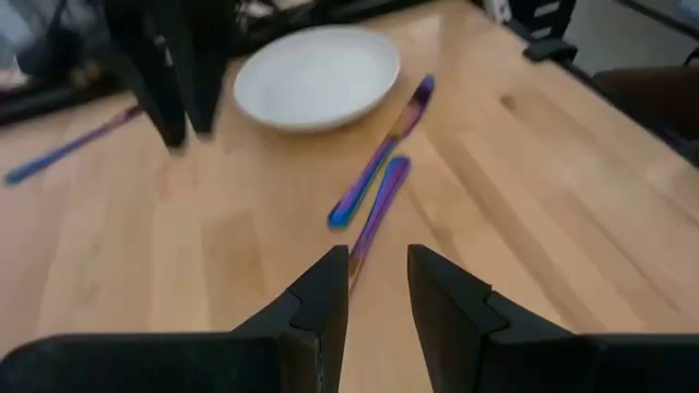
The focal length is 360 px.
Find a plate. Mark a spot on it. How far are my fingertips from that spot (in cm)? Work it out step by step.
Where the fingertips would meet: at (385, 262), depth ≈ 11.0 cm
Plate: at (317, 75), depth ≈ 44.0 cm
Forward = object depth - fingertip depth = 44.0 - 11.0 = 33.0 cm
Right of the fingertips ≈ -5.4 cm
Down from the fingertips ≈ -17.4 cm
Straight-line distance = sqrt(forward^2 + right^2 + down^2) = sqrt(33.0^2 + (-5.4)^2 + (-17.4)^2) = 37.7 cm
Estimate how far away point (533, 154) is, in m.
0.328
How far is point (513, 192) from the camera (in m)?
0.304
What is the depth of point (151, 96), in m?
0.209
